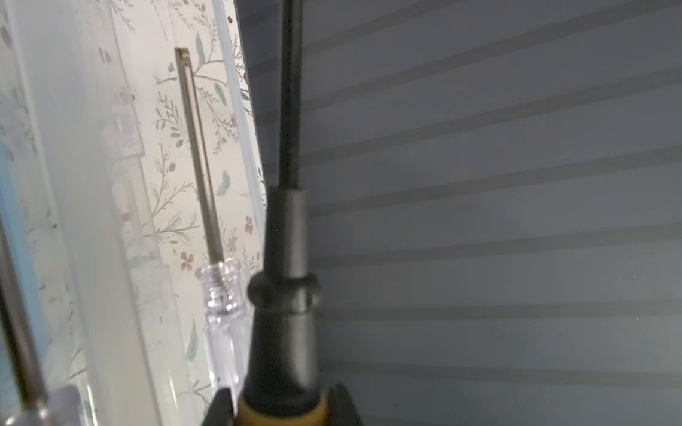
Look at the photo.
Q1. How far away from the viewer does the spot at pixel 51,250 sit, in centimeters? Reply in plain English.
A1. I'd estimate 19 cm.

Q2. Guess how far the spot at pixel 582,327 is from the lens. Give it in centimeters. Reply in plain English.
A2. Maybe 40 cm.

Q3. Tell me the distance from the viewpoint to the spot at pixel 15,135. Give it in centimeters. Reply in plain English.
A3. Depth: 17 cm.

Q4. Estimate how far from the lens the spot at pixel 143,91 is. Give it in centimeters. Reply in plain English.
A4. The spot at pixel 143,91 sits about 26 cm away.

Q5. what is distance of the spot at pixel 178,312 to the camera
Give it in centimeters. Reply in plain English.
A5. Roughly 27 cm from the viewpoint.

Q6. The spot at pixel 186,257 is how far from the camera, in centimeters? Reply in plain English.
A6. Around 28 cm.

